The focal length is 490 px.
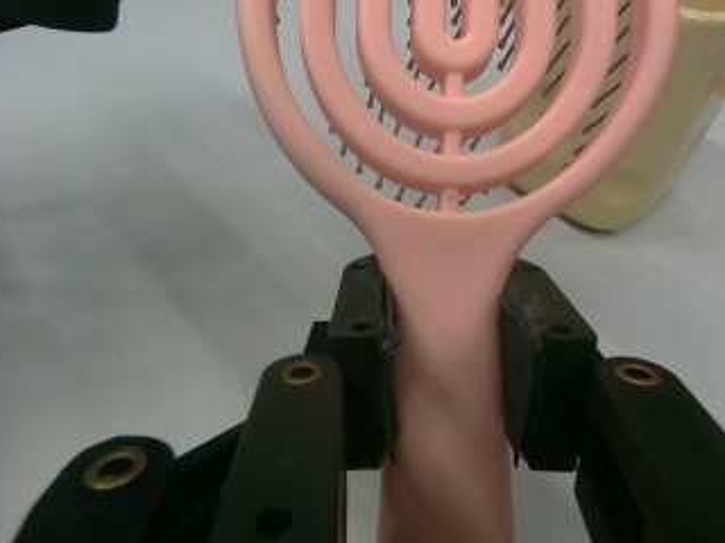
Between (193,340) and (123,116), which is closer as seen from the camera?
(193,340)

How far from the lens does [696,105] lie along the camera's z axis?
18.2 centimetres

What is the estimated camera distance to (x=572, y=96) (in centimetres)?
8.3

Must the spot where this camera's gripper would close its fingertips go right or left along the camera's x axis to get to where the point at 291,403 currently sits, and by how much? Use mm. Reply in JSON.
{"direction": "left", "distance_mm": 25}

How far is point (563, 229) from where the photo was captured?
0.811 feet

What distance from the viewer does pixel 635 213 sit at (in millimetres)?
226

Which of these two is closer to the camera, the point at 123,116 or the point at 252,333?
the point at 252,333

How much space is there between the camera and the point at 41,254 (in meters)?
0.249

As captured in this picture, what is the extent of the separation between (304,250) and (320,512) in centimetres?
20.1

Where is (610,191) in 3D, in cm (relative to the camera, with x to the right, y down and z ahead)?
(11.3, -3.7, 21.7)

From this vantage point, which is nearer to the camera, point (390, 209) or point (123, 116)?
point (390, 209)

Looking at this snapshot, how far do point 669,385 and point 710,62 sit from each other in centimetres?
16.0

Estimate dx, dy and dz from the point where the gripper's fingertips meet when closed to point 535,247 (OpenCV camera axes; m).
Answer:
(0.071, -0.020, 0.129)

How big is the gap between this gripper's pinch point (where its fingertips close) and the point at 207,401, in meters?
0.121

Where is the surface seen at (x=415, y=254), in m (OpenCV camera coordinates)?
(0.010, -0.003, 0.088)

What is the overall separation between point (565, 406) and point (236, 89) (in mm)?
327

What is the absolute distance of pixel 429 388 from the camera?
8.7cm

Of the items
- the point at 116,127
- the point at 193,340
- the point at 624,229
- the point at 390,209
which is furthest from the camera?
the point at 116,127

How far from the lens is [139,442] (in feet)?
0.209

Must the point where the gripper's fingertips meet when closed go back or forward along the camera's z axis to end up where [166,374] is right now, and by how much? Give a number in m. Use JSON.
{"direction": "forward", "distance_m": 0.092}

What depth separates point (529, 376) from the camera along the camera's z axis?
0.074 metres

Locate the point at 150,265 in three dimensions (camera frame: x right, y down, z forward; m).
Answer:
(-0.101, -0.003, 0.242)

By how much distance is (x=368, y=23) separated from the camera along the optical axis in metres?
0.087

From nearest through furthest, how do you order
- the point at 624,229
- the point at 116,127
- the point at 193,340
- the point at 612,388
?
the point at 612,388
the point at 193,340
the point at 624,229
the point at 116,127

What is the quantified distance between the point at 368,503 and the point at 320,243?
0.125 m

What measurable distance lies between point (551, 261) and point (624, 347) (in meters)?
0.053

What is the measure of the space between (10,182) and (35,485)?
0.185m
